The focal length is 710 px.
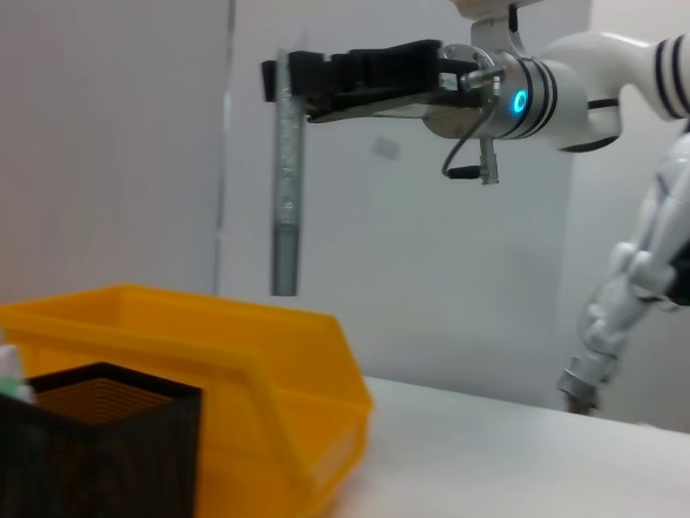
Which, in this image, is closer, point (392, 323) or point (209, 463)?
point (209, 463)

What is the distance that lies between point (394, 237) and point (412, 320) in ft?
0.32

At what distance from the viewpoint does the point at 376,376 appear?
83.1 cm

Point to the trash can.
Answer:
[227,375]

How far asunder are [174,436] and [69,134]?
358mm

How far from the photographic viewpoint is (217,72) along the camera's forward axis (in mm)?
830

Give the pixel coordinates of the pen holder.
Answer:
(97, 463)

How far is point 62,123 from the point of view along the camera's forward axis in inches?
23.46

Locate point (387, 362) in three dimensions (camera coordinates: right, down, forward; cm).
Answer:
(5.0, 12.0, 82.8)

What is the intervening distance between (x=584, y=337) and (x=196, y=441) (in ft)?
5.56

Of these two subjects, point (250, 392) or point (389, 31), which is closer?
point (250, 392)

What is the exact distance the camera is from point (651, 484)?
0.57 metres

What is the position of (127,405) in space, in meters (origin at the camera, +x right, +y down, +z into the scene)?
(-0.114, 0.077, 0.378)

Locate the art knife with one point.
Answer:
(285, 181)

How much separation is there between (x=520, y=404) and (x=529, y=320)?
0.309 feet

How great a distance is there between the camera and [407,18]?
0.79m

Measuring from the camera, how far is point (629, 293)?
1788 mm

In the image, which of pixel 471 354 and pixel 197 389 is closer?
pixel 197 389

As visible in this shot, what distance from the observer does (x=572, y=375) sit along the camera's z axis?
190.9 cm

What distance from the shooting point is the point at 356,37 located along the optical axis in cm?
80.5
